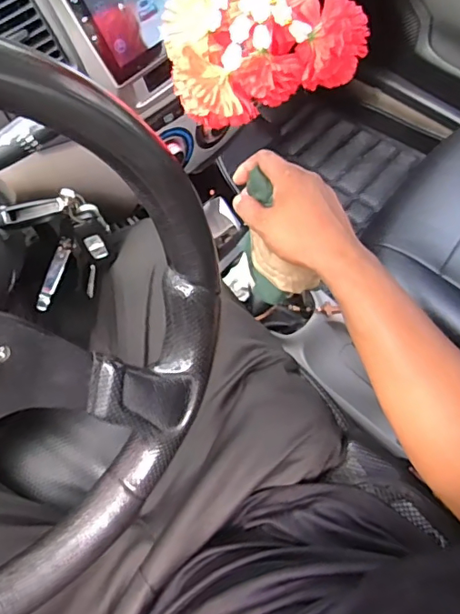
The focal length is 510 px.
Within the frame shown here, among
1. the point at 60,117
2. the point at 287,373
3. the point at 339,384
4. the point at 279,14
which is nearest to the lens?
the point at 60,117

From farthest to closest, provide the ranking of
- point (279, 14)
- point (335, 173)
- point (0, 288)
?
point (335, 173) > point (0, 288) > point (279, 14)

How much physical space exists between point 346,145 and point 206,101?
877mm

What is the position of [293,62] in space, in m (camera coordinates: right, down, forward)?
(0.050, -0.193, 0.387)

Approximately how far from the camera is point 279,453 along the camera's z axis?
459 mm

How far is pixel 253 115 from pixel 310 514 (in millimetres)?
320

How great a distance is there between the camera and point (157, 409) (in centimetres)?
35.1

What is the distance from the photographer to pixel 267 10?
350 mm

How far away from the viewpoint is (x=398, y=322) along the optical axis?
43.0cm

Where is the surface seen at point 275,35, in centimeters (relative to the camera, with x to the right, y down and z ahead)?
(3.5, -21.2, 38.3)

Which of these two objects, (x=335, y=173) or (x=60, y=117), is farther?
(x=335, y=173)

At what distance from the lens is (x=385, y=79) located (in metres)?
1.090

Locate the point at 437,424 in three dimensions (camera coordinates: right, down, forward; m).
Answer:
(0.167, 0.093, 0.418)

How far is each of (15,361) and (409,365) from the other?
0.303 m

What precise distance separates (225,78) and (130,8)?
14.2 centimetres

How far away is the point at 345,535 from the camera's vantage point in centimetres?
42.2

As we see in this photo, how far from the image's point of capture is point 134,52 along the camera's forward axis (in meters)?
0.439

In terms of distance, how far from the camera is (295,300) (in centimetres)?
72.1

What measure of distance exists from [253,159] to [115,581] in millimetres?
413

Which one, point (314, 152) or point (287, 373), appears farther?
point (314, 152)

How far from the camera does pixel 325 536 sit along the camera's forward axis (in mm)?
422

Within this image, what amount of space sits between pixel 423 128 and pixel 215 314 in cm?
93.7

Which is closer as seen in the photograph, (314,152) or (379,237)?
(379,237)
